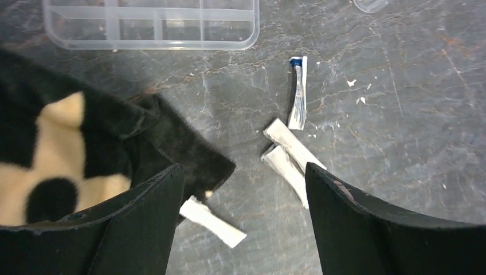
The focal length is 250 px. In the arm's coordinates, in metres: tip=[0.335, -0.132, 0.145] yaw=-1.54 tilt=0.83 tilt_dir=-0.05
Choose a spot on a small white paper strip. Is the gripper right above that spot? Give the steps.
Small white paper strip: at (196, 212)
Spot straight below the gripper: (234, 148)
Error right in the picture ≈ -0.042 m
Error up in the picture ≈ -0.071 m
Picture right, in the arm's axes = (cos(yaw), sin(yaw)) = (cos(-1.54), sin(-1.54)) = (0.031, -1.000)
Picture up, in the arm's axes = (-sin(yaw), cos(yaw)) = (1.000, 0.031)
Move = error right * picture right + error up * picture up = -0.042 * (0.031, -1.000) + (-0.071) * (1.000, 0.031) = (-0.072, 0.040) m
New position = tip + move = (0.335, -0.132) + (-0.072, 0.040) = (0.263, -0.092) m
Distance to move = sqrt((-0.072)^2 + 0.040^2) = 0.082 m
Lined up (within 0.02 m)? 0.082 >= 0.02, so no
